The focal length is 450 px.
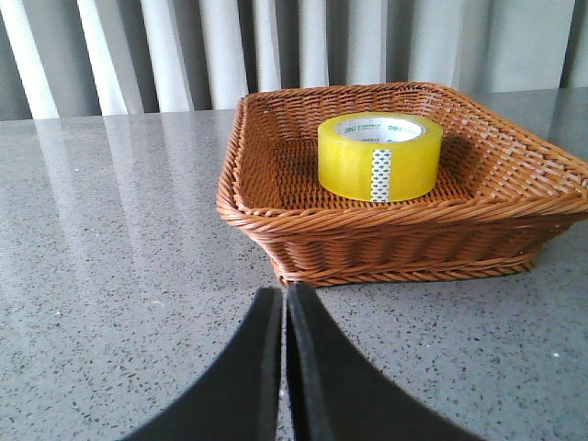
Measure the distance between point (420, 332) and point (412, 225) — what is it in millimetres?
64

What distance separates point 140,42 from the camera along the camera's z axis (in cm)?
72.6

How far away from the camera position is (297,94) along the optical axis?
53.6 centimetres

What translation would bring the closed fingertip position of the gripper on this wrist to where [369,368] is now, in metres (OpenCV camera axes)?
(0.013, -0.006, -0.042)

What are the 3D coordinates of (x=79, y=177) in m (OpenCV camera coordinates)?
(-0.236, -0.027, 0.501)

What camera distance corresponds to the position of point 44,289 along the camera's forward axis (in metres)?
0.32

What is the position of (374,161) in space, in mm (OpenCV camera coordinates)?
(65, -33, 368)

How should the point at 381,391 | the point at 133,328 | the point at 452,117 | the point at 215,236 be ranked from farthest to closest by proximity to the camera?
1. the point at 452,117
2. the point at 215,236
3. the point at 133,328
4. the point at 381,391

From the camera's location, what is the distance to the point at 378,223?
0.25 m

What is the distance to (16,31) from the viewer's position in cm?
67.5

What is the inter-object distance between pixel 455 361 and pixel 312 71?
1.898 ft

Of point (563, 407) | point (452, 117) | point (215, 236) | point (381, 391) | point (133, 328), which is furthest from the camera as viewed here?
point (452, 117)

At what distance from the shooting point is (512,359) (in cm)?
24.5

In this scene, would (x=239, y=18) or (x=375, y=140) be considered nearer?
(x=375, y=140)

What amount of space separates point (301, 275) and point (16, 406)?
0.17 meters

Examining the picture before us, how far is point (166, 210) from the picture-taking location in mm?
417

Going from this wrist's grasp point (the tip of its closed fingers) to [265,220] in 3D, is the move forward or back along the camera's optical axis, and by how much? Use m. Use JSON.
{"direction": "forward", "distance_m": 0.139}

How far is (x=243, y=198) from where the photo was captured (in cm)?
28.9

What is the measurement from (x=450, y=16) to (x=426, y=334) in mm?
588

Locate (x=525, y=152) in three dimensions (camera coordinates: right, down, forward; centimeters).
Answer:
(17.7, -3.8, 34.9)

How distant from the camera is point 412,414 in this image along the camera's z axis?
0.198ft

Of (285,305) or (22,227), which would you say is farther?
(22,227)

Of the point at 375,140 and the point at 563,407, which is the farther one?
the point at 375,140

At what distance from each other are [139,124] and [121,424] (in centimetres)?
53.2

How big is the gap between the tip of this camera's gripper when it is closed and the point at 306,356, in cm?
3.8

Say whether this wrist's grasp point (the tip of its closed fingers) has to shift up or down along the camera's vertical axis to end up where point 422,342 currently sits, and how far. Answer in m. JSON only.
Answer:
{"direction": "down", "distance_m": 0.047}

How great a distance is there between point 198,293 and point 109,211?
16.5 centimetres
